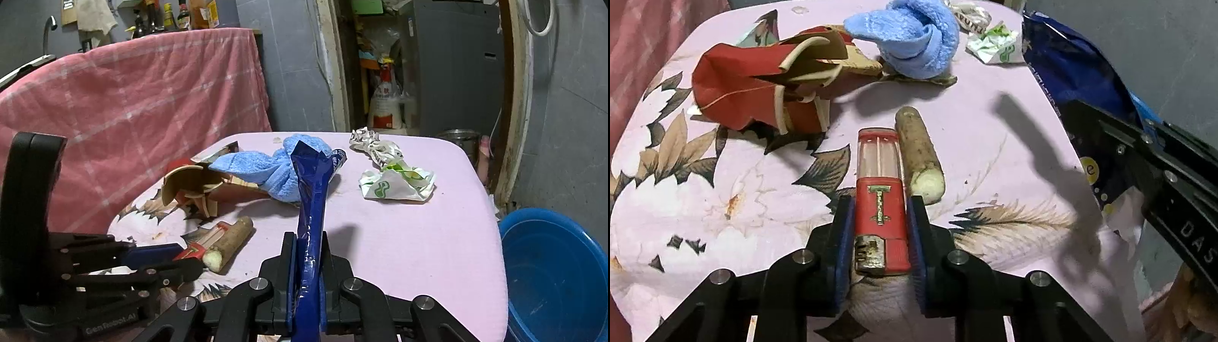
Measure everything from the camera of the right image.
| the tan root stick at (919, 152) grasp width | 0.018 meters |
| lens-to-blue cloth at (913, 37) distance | 0.157 meters |
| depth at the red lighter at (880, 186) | 0.126 meters |
